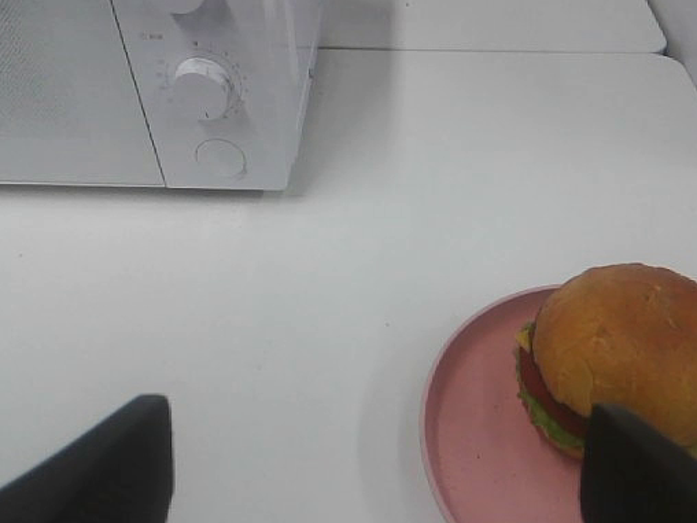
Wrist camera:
1. Needed: the hand-frame displacement taking the fingertips to the pink round plate at <487, 486>.
57 millimeters to the right / 161 millimeters down / 191 millimeters forward
